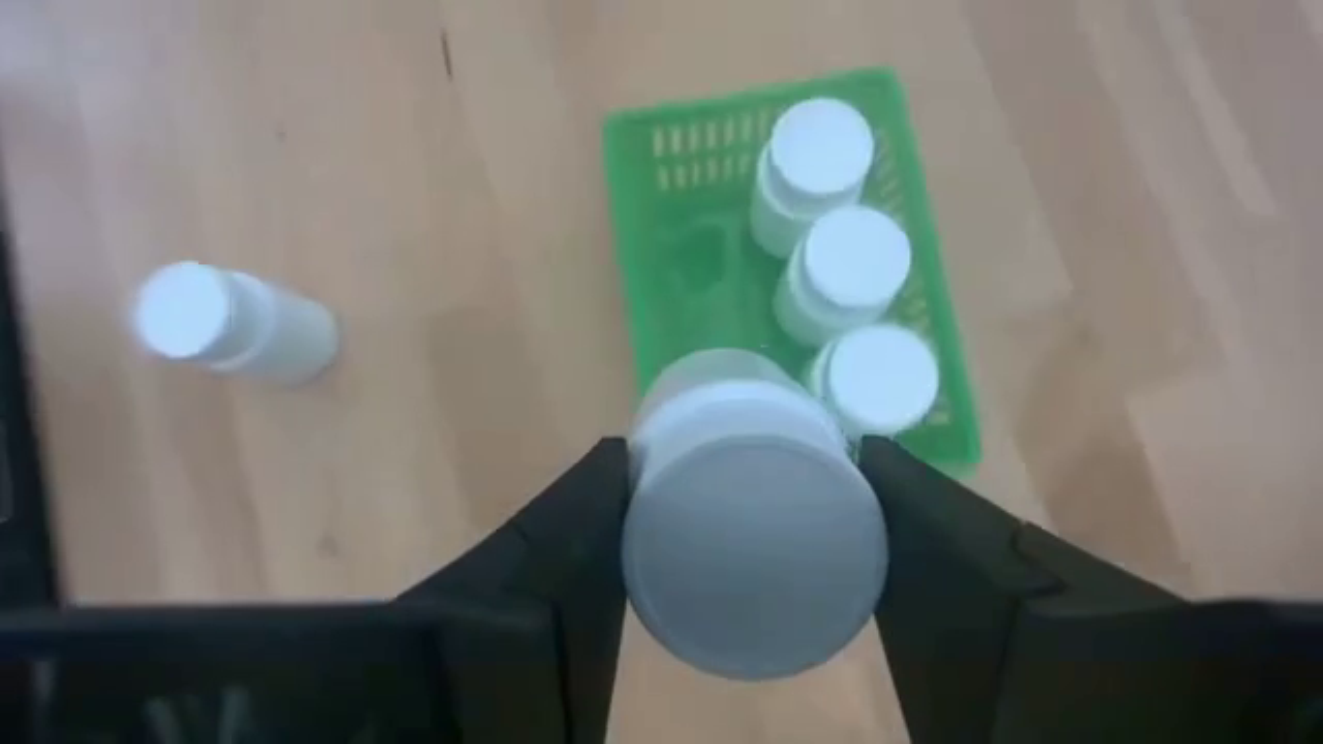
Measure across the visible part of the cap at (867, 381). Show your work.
Actual span ≈ 3.6 cm
Endpoints: (825, 381), (937, 381)
Apparent span = 937 − 825 = 112 px
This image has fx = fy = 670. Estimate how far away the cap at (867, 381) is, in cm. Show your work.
Depth = focal length × actual span ÷ apparent span = 670 × 3.6 ÷ 112 = 21.5 cm
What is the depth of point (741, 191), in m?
0.30
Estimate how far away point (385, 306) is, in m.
0.31
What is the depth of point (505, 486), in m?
0.29
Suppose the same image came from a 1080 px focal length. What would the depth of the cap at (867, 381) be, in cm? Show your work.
Depth = focal length × actual span ÷ apparent span = 1080 × 3.6 ÷ 112 = 34.7 cm
